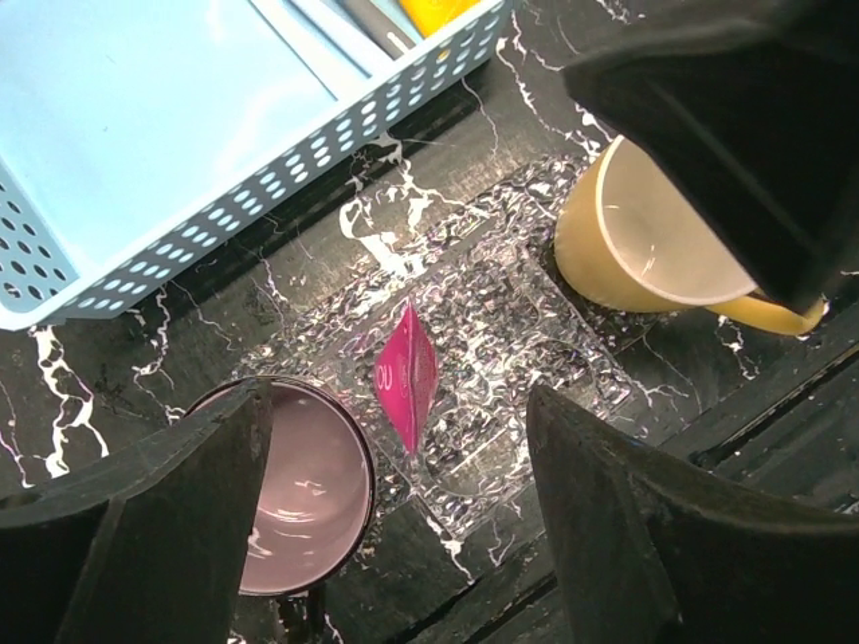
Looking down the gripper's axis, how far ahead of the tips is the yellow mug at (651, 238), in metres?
Something like 0.160 metres.
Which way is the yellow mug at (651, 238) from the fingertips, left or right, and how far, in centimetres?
Roughly 13.8 centimetres right.
